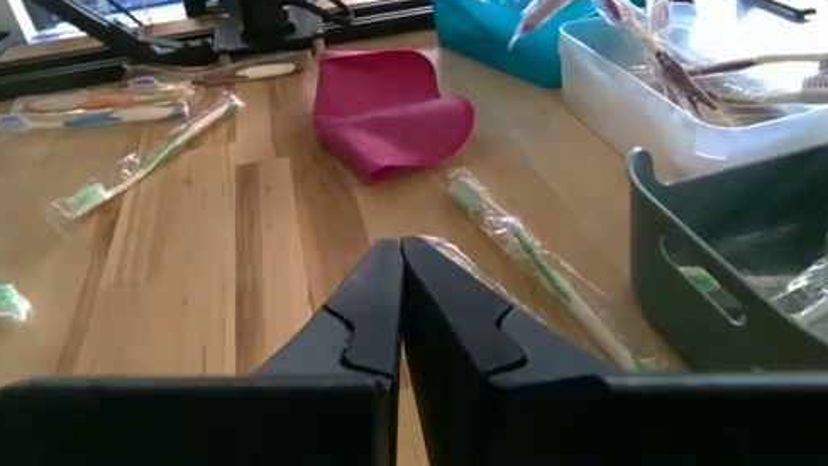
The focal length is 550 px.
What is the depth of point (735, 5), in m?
2.682
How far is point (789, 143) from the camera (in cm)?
30.8
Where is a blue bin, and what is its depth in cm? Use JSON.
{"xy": [473, 21], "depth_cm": 54.1}
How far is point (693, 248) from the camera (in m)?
0.224
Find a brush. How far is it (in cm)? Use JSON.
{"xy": [93, 195], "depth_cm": 42.5}
